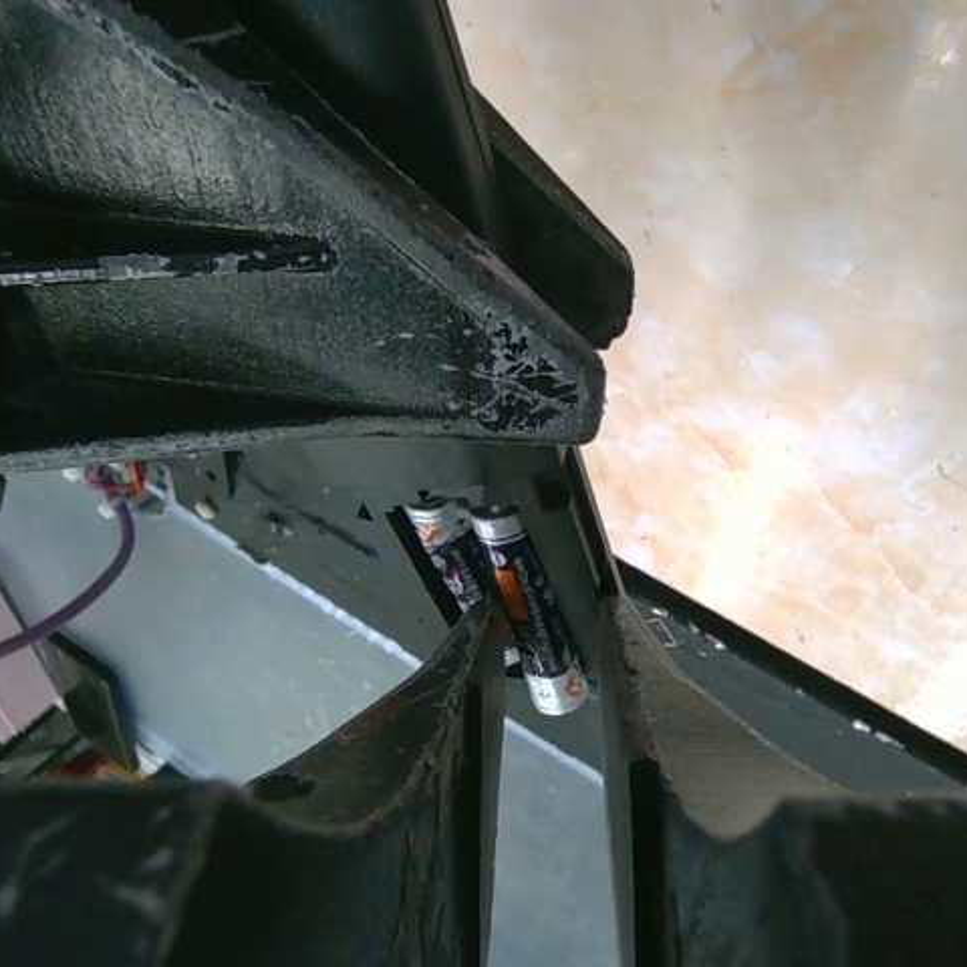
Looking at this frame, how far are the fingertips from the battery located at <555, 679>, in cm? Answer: 1.3 centimetres
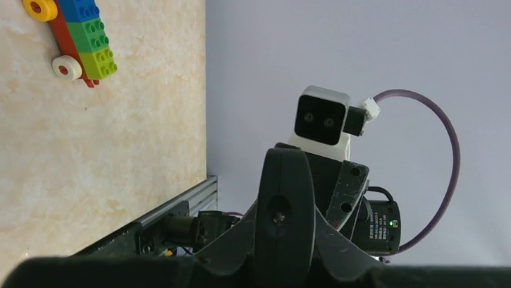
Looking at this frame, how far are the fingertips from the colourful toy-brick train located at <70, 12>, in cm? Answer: 33.7 centimetres
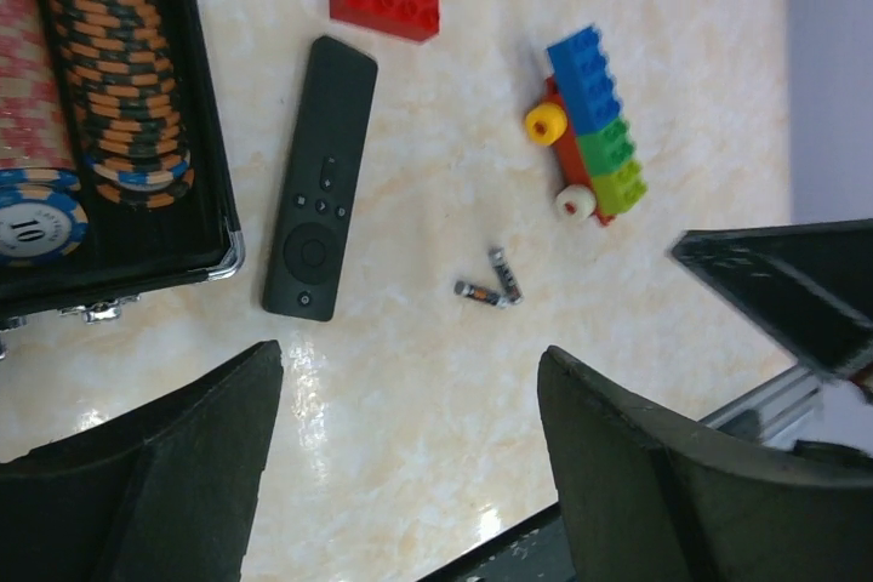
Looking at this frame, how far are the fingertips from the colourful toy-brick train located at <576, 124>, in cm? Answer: 28.2 centimetres
